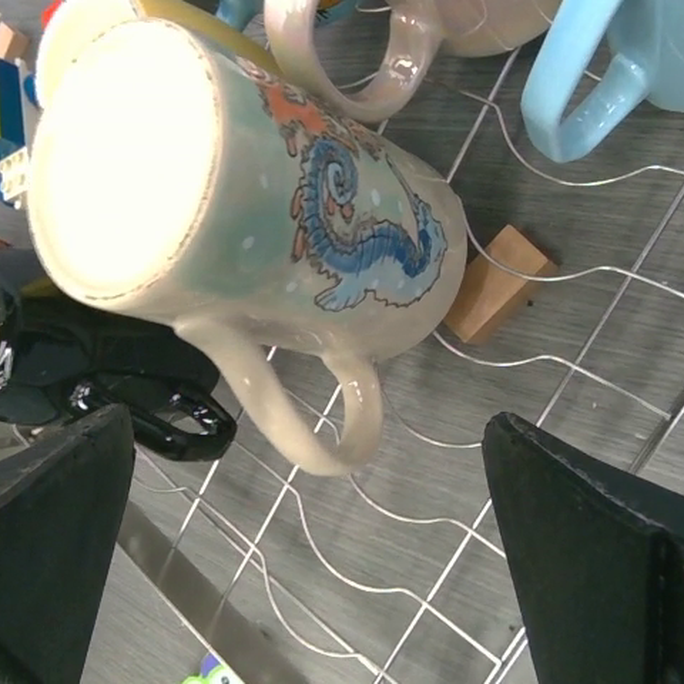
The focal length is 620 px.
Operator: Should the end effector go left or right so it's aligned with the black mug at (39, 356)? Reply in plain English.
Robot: With respect to the fingers, the black mug at (39, 356) is located on the left.
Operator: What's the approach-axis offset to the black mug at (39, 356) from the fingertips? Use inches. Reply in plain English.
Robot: Looking down the gripper's axis, the fingertips are behind the black mug at (39, 356) by 2.6 in.
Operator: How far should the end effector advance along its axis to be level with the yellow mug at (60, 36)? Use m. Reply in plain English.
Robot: Projected onto the approach axis, the distance from the fingertips to the yellow mug at (60, 36) comes to 0.150 m.
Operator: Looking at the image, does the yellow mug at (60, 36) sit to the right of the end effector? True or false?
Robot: false
